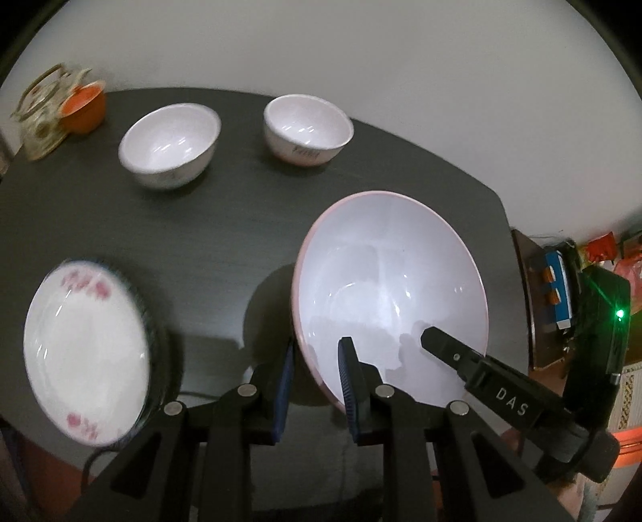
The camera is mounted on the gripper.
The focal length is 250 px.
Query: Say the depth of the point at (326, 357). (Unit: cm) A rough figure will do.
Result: ~16 centimetres.
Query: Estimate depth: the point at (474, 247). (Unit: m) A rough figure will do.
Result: ~0.38 metres.
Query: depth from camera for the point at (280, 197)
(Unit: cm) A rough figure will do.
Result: ~27 centimetres.
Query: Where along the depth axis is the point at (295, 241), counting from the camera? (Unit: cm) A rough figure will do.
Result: ~26 centimetres.
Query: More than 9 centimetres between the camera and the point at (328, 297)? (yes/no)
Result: Yes.
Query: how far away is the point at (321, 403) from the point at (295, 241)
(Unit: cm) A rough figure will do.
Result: ~17 centimetres.
